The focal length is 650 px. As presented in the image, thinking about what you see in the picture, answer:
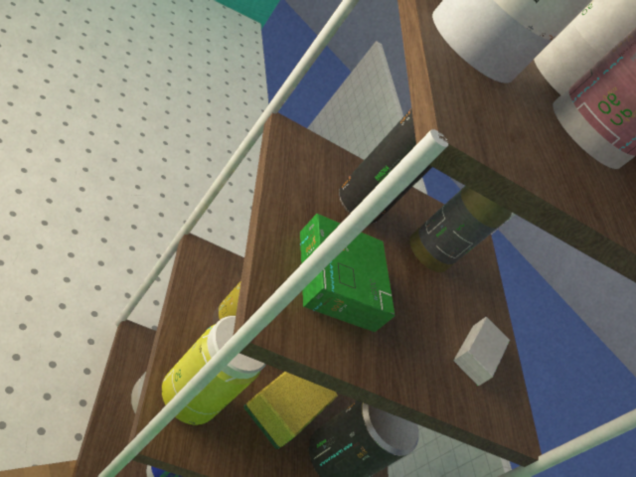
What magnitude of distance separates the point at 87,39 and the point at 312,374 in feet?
3.579

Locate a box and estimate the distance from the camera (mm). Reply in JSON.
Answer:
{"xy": [349, 278], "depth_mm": 553}

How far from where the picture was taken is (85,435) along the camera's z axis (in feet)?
2.740

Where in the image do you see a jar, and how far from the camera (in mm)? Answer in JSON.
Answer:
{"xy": [221, 385], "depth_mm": 611}

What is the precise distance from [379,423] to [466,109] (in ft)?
1.252

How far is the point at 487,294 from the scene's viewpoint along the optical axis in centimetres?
72.2

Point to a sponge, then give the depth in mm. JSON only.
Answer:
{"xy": [287, 406], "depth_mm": 709}

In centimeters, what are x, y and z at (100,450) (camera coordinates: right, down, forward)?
(-28.0, 27.3, 82.8)

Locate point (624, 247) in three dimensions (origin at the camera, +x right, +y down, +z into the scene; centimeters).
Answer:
(18.6, 0.6, 40.7)

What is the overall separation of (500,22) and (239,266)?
19.93 inches

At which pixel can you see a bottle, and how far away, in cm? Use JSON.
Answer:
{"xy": [456, 229], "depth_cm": 65.2}

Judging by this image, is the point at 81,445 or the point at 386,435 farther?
the point at 81,445

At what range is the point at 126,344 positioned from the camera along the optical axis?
94.3 centimetres

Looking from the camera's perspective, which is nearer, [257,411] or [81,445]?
[257,411]

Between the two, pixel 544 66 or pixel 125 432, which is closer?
pixel 544 66

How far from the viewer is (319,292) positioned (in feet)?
1.739

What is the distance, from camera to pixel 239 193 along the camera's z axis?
1.325 metres

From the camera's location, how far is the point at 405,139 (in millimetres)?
601

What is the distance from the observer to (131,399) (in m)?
0.895

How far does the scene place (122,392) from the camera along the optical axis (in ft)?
2.935

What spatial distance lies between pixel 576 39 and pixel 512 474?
15.29 inches
